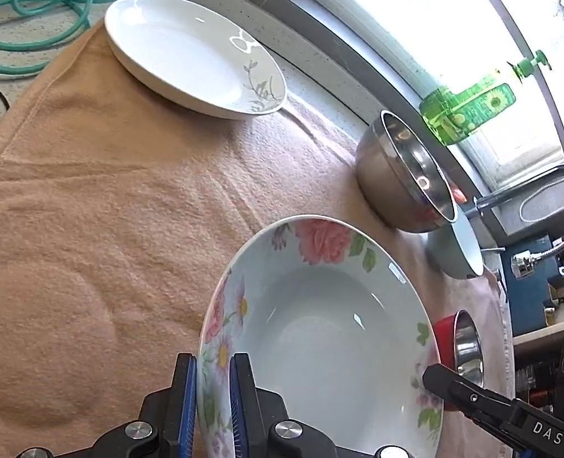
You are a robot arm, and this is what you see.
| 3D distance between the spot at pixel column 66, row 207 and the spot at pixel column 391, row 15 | 0.653 m. |
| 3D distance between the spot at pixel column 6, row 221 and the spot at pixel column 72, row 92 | 0.102 m. |
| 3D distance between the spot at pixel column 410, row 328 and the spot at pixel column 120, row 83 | 0.271 m. |
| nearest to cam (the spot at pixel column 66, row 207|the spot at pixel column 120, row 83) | The spot at pixel column 66, row 207. |
